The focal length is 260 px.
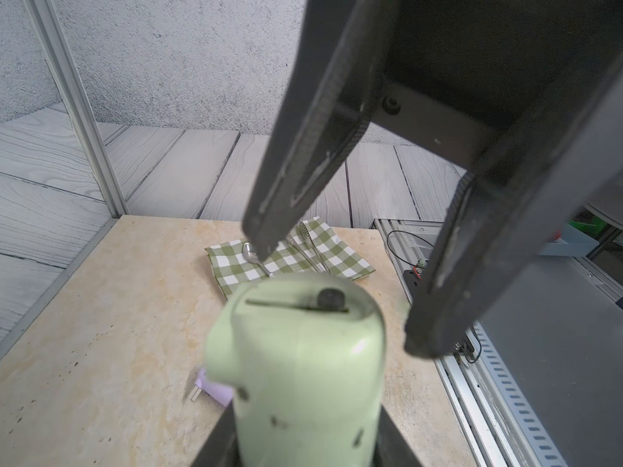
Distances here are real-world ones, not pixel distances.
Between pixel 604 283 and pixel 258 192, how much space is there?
0.971 metres

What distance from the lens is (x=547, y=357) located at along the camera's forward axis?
0.495m

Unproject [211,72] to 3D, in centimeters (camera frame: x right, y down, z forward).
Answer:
(-21.3, -31.8, 55.7)

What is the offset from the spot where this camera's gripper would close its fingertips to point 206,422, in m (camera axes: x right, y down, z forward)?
(-0.138, 0.185, 0.242)

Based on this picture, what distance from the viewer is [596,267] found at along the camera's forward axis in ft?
2.408

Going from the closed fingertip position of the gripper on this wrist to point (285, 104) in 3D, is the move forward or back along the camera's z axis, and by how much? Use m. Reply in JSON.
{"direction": "back", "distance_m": 0.022}

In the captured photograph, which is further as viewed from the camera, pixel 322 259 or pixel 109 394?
pixel 322 259

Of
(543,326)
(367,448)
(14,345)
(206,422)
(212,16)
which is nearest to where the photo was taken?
(367,448)

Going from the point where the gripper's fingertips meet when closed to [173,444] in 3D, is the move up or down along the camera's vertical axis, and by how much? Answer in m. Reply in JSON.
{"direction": "down", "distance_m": 0.198}

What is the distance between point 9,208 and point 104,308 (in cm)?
21.3

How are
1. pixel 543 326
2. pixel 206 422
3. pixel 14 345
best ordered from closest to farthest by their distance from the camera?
1. pixel 206 422
2. pixel 14 345
3. pixel 543 326

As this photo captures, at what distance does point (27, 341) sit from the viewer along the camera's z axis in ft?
1.231

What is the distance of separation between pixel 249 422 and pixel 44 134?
682mm

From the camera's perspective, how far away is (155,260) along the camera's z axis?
1.756ft

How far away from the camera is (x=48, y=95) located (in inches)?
19.06

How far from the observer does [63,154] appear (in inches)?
20.02

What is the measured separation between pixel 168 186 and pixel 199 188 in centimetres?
8.1

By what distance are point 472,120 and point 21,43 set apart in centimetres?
70.3

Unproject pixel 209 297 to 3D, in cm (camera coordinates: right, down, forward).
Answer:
(-19.6, 11.6, 48.5)

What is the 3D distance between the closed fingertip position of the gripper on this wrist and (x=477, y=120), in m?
0.113

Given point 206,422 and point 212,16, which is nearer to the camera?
point 206,422

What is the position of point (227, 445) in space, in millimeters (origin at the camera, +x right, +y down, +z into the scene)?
(-22, 53, 66)

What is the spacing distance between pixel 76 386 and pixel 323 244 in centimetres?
50.9

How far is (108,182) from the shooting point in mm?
604

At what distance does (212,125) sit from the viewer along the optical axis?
0.617 m

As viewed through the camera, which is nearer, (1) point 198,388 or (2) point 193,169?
(1) point 198,388

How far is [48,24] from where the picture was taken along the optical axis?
1.527ft
